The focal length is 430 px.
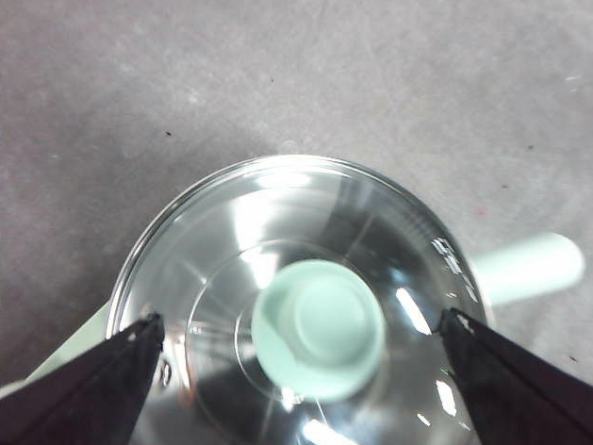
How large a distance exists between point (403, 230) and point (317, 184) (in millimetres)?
47

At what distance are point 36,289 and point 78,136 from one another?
122mm

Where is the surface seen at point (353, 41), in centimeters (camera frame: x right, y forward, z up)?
(5.4, 41.1, 17.4)

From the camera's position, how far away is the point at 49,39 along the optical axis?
0.37 m

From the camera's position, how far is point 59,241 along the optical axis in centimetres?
31.6

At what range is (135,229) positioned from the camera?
32.5cm

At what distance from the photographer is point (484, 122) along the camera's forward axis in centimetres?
39.9

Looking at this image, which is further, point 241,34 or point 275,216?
point 241,34

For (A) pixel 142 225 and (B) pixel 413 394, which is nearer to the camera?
(B) pixel 413 394

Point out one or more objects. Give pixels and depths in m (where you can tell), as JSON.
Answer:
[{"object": "glass lid", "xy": [288, 296]}, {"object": "green knob", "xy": [321, 326], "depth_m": 0.135}]

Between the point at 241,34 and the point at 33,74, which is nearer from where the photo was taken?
the point at 33,74

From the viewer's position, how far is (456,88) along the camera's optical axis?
1.337ft

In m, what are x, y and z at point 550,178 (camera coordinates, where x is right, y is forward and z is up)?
(0.231, 0.388, 0.040)

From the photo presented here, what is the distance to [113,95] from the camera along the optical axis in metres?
0.36

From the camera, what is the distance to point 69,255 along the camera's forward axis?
31.4 centimetres

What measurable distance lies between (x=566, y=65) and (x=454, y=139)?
163 millimetres

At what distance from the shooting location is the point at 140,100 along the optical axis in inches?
14.20

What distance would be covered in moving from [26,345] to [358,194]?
9.71 inches
